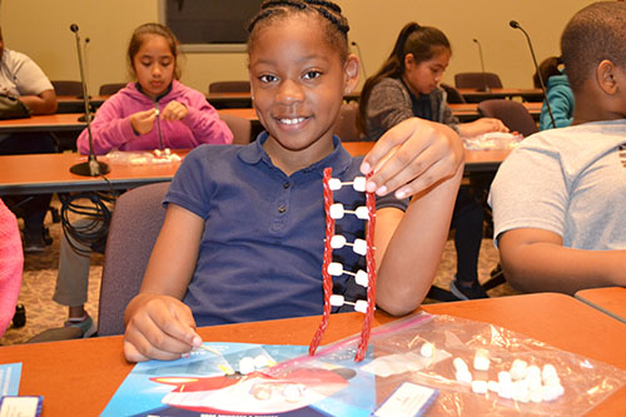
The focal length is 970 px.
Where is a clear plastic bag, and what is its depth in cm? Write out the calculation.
Location: (143, 157)
Edge pixels: (107, 157), (182, 158)
Apparent span = √((182 - 107)² + (158 - 157)²) = 75 px
Actual span ≈ 20.7 cm
Distance = focal length × actual span / apparent span = 970 × 20.7 / 75 = 267.7 cm
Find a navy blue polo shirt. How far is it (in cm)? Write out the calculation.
Location: (264, 233)
Edge pixels: (254, 318), (264, 133)
Apparent span = √((264 - 254)² + (318 - 133)²) = 185 px
Actual span ≈ 31.6 cm
Distance = focal length × actual span / apparent span = 970 × 31.6 / 185 = 165.7 cm
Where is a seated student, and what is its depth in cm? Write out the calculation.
Location: (138, 135)
Edge pixels: (65, 323), (175, 38)
Apparent span = √((175 - 65)² + (323 - 38)²) = 305 px
Actual span ≈ 92.1 cm
Distance = focal length × actual span / apparent span = 970 × 92.1 / 305 = 292.9 cm
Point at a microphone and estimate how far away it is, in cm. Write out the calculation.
Location: (92, 160)
Edge pixels: (75, 24), (92, 175)
Apparent span = √((92 - 75)² + (175 - 24)²) = 152 px
Actual span ≈ 39.0 cm
Distance = focal length × actual span / apparent span = 970 × 39.0 / 152 = 248.9 cm
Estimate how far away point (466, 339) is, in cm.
138.2
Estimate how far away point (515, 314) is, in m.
1.460
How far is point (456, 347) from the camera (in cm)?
136.2
